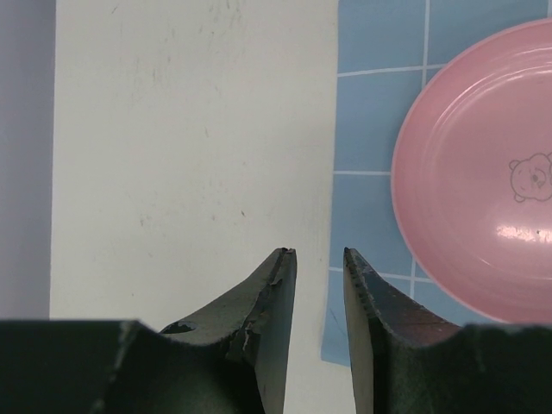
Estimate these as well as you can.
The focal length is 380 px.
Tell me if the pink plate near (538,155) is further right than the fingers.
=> Yep
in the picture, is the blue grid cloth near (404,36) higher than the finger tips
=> Yep.
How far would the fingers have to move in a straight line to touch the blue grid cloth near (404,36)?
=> I'd put it at 0.224 meters.
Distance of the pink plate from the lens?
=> Approximately 0.250 meters.
